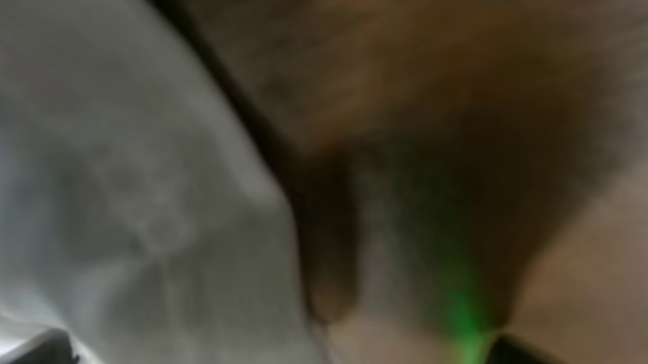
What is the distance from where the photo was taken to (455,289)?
0.275 ft

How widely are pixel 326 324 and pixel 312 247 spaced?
0.109 ft

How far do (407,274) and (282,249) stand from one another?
2.1 centimetres

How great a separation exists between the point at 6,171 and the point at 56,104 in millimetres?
17

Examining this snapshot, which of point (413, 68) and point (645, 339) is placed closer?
point (413, 68)

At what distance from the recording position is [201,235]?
0.231ft

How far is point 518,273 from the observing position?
7.8 cm

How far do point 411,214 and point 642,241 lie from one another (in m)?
0.032

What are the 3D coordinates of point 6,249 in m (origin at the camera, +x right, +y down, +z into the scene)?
(-0.051, 0.011, 0.074)

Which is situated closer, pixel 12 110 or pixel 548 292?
pixel 12 110

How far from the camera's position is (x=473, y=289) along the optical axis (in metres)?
0.084

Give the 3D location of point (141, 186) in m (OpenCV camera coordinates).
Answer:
(-0.024, 0.001, 0.061)

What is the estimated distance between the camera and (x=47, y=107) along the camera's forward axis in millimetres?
50

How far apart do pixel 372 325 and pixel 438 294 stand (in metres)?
0.020

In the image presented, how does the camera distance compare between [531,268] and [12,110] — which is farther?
[531,268]

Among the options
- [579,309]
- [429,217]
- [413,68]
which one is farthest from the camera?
[579,309]

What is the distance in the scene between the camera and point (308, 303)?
0.090 metres

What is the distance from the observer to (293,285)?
8.2 centimetres

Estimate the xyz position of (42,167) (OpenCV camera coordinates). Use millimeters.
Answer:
(-35, -2, 58)

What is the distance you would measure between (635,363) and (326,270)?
0.264 ft

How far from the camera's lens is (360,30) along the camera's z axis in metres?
0.041

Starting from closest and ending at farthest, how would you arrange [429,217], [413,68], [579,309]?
1. [413,68]
2. [429,217]
3. [579,309]

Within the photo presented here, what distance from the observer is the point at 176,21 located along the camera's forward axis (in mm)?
41
